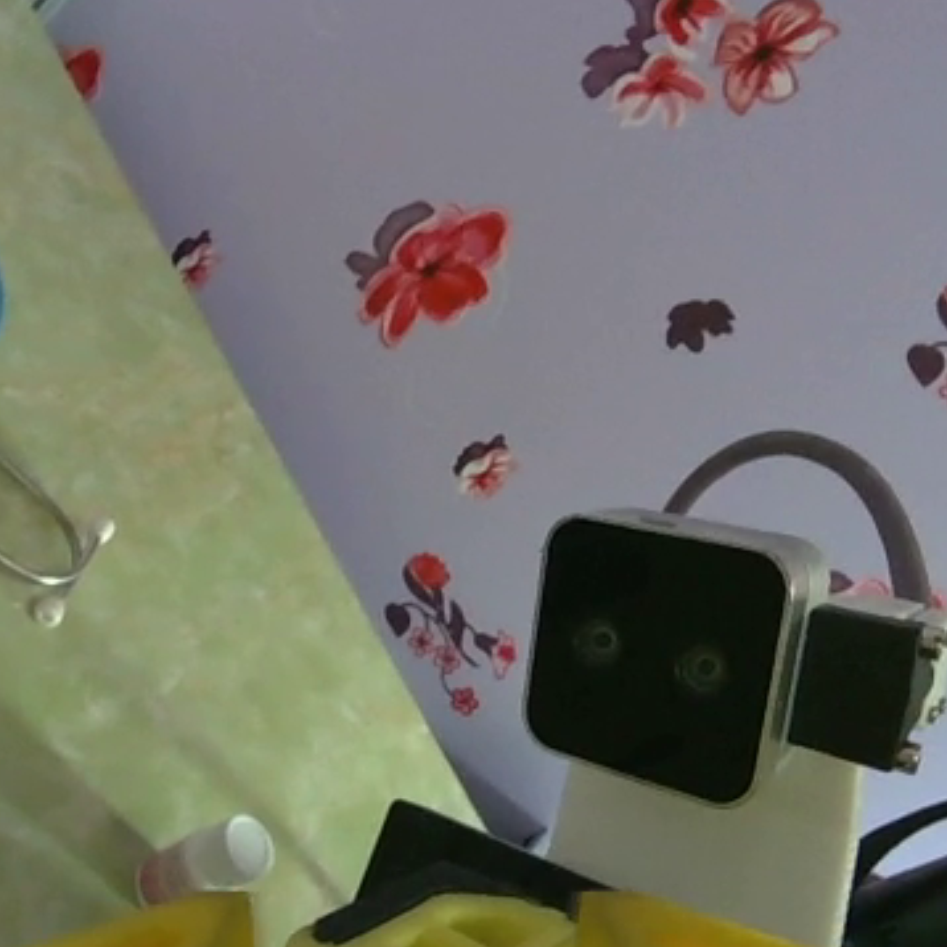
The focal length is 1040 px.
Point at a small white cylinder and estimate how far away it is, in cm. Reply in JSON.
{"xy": [205, 858], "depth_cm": 39.0}
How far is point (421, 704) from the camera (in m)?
0.74
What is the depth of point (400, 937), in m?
0.13
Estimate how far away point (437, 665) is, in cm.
73.6
